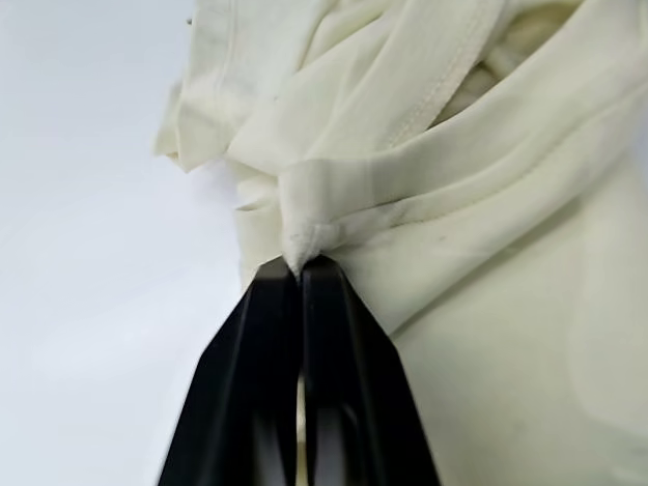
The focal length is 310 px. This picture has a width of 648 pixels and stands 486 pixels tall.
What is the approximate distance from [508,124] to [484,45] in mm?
27

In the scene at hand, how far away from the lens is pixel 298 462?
0.199 ft

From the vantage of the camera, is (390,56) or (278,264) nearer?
(278,264)

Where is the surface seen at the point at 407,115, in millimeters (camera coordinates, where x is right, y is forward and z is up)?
(26, 99, 39)

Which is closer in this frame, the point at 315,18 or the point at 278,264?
the point at 278,264

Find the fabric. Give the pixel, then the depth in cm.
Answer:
[301, 241], 8.2 cm

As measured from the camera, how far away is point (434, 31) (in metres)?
0.098

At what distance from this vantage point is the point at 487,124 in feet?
0.286

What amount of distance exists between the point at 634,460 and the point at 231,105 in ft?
0.549

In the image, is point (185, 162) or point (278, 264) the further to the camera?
point (185, 162)

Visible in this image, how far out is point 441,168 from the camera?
0.297ft

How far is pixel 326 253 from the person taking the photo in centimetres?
9.0

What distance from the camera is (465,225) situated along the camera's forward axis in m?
0.085

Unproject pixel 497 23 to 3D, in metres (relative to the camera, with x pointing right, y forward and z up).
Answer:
(0.049, 0.092, 0.062)

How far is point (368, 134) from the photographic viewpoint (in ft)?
0.332

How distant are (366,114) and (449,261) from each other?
0.177ft

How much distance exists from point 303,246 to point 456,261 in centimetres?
4.1

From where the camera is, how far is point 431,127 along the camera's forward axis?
9.8cm
